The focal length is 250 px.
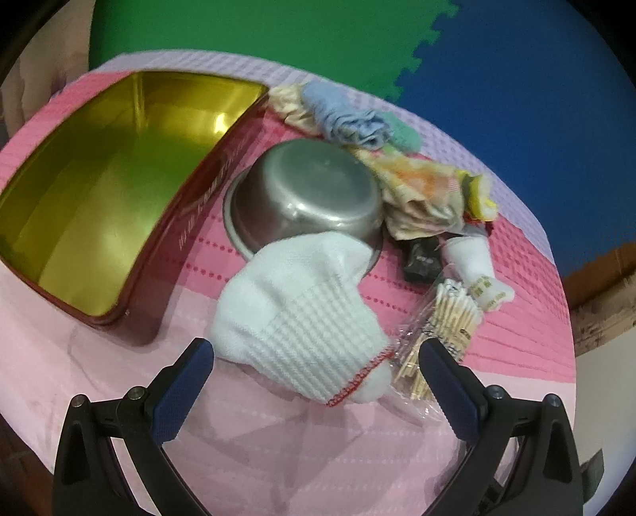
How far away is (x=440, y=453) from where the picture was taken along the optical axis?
0.407 feet

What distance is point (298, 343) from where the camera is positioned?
10.4 centimetres

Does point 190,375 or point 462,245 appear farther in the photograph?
point 462,245

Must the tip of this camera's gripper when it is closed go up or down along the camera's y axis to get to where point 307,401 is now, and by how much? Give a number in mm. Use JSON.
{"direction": "down", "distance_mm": 37}

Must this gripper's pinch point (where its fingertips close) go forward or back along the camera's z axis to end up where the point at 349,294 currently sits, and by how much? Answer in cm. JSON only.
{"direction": "back", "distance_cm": 1.9}

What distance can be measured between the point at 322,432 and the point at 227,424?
0.168ft

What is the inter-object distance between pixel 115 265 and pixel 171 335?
0.06 meters

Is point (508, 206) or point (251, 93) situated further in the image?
point (508, 206)

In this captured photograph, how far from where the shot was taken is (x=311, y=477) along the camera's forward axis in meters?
0.10

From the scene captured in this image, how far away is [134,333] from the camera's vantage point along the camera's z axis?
0.09 meters

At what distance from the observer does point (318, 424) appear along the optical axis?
0.376 feet

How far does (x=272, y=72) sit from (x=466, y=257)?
1.289ft

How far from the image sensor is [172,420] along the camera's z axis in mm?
61

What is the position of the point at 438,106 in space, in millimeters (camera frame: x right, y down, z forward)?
(236, -315, 354)

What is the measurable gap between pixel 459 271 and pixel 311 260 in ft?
0.50

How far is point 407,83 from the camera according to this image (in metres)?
0.34

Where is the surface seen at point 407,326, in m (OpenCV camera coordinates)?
(0.065, 0.041, 0.164)

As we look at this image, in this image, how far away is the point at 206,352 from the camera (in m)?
0.10

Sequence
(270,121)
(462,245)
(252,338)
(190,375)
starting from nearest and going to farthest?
(190,375)
(252,338)
(462,245)
(270,121)

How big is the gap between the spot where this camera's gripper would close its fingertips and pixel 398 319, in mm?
67

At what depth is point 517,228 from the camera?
350 mm

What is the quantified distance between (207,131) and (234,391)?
0.22 meters

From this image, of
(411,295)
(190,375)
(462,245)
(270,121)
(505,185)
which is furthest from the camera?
(505,185)

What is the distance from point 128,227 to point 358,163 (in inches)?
6.59

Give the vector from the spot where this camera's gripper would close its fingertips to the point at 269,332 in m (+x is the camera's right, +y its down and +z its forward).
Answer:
(-0.021, -0.007, -0.024)

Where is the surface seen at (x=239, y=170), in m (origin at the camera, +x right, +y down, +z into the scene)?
(-0.062, -0.079, 0.179)

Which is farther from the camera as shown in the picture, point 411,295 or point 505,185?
point 505,185
